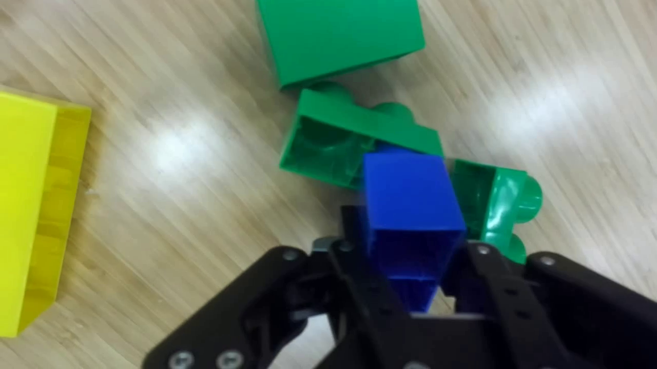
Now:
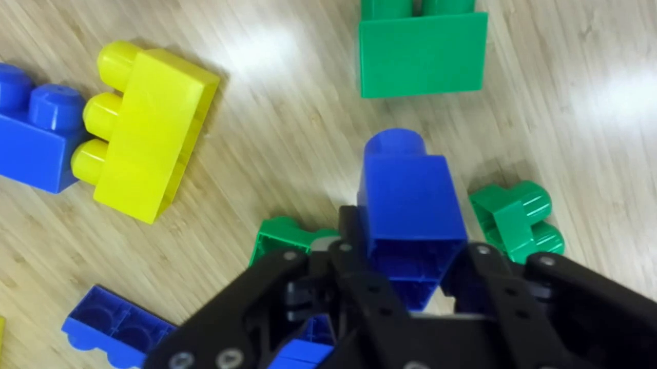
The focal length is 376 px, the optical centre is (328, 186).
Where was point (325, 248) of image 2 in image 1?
on the gripper
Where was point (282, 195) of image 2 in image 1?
[213, 250]
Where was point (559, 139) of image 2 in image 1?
[521, 102]
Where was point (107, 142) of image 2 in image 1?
out of view
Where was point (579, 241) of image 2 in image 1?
[578, 216]
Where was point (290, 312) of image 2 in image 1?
on the gripper
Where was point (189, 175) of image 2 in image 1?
[74, 252]
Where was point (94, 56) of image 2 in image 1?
out of view
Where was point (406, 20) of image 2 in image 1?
out of view
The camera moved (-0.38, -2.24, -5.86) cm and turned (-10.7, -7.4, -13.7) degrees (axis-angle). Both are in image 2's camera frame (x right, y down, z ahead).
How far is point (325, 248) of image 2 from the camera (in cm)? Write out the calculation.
Match in image 1: it moves with the camera, so can't triangulate
Estimated depth ≈ 13.3 cm
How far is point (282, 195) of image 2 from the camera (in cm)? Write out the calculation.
Match in image 1: (213, 250)
Lens distortion: small
Without the rotation = (213, 250) rotated by (10.7, 7.4, 13.7) degrees = (262, 157)
Disparity in y = 157 − 195 = -38 px
Pixels from centre = 157 − 186 = -29 px
Depth = (focal length × move down − pixels from centre × move ahead) ÷ disparity = (376 × (-2.24) − (-29) × (-5.86)) ÷ (-38) = (-842.24 − 169.94) ÷ (-38) = -1012.18 ÷ (-38) = 26.6 cm
